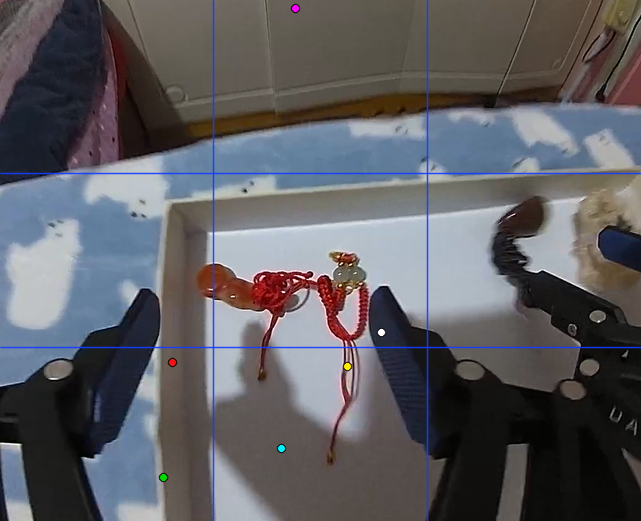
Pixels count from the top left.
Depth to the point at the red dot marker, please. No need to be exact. roughly 0.17 metres
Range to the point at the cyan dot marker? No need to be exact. roughly 0.17 metres
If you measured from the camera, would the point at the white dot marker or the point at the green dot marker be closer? the point at the white dot marker
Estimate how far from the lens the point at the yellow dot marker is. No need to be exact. roughly 0.18 metres
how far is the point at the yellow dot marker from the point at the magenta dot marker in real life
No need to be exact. roughly 0.87 metres
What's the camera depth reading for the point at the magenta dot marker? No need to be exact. roughly 0.77 metres
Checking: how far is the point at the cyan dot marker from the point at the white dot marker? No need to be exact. roughly 0.10 metres
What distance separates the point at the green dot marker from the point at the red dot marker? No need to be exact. roughly 0.06 metres
